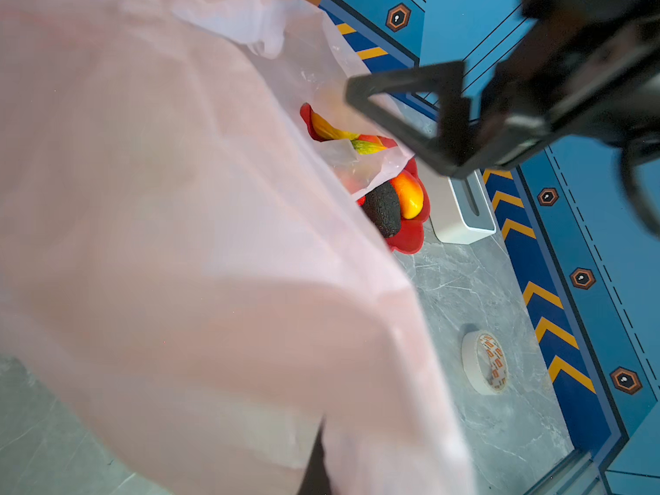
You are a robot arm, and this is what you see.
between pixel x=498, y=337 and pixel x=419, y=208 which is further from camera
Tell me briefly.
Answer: Looks like pixel x=498, y=337.
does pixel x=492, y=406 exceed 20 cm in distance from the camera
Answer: yep
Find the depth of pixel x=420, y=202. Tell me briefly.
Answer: The camera is 44.8 cm from pixel x=420, y=202.
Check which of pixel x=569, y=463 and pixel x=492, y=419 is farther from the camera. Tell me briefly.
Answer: Pixel x=569, y=463 lies farther out.
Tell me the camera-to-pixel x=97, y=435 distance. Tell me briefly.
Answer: Somewhere near 21.3 cm.
